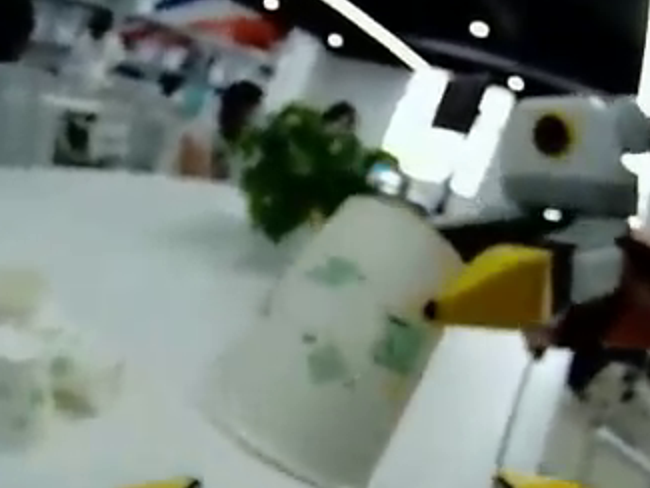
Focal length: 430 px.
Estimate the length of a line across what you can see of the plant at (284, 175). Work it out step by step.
Physical span ≈ 22.1 cm
Opposite edges: (248, 199), (348, 134)
Apparent span = √((348 − 248)² + (199 − 134)²) = 119 px
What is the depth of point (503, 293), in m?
0.133
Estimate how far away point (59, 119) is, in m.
2.050
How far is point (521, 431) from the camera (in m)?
0.568
